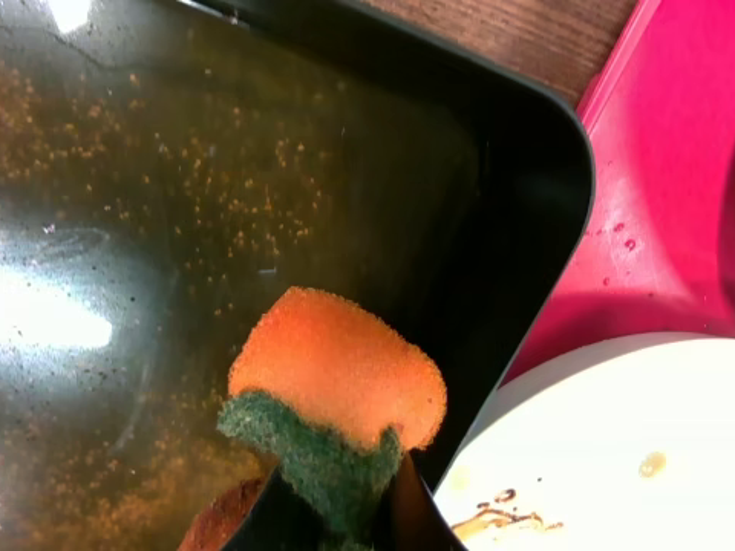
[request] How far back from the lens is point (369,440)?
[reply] Maybe 7.5 cm.
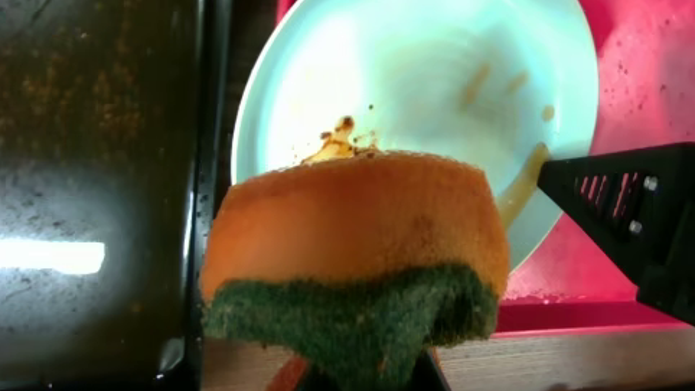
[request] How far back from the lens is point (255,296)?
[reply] Maybe 7.6 cm.
